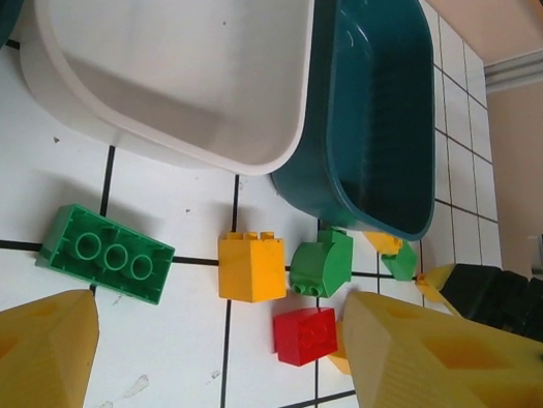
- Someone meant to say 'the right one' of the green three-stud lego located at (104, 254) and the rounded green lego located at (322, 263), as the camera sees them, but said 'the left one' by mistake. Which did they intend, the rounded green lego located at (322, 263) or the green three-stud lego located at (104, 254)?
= the rounded green lego
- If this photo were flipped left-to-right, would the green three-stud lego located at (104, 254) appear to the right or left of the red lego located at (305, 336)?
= right
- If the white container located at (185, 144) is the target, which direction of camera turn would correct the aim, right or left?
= left
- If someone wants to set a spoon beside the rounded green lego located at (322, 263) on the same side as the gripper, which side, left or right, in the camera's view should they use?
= left
